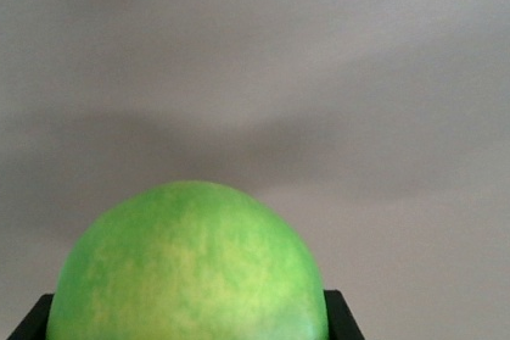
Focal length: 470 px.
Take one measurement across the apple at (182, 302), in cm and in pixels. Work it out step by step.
Physical size ~ 7.1 cm
Edge pixels: (52, 302), (324, 302)
Size in the image = 324 - 52 = 272 px
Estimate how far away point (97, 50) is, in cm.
20.7
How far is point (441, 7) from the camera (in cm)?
20.1
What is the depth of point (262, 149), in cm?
23.6
